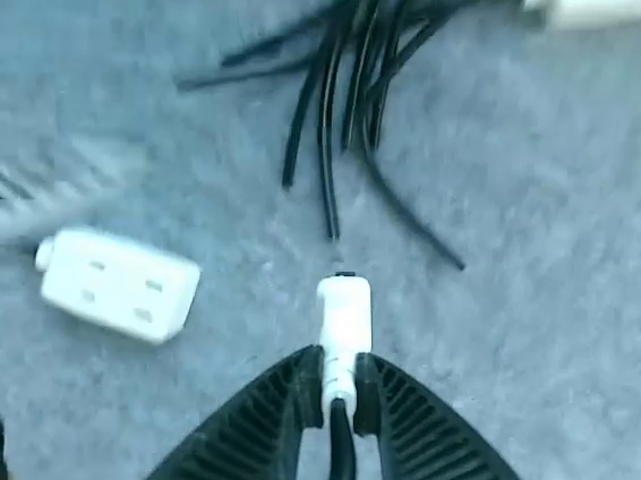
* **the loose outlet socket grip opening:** 1.3 in
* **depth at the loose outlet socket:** 7.2 in
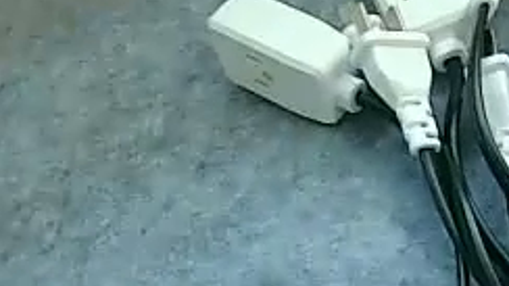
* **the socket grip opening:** 1.2 in
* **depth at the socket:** 11.6 in
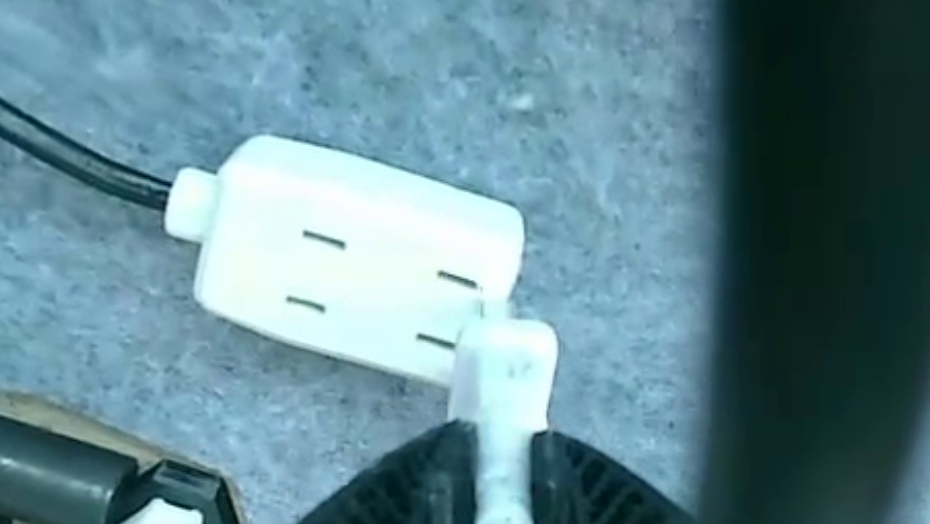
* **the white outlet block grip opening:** 1.3 in
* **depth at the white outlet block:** 5.9 in
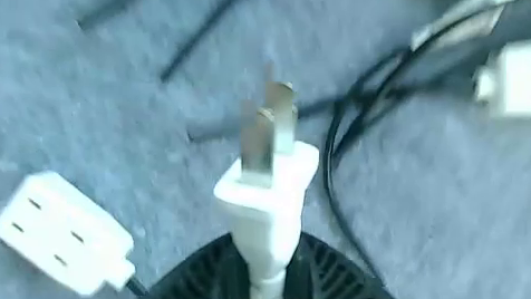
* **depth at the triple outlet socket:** 8.1 in
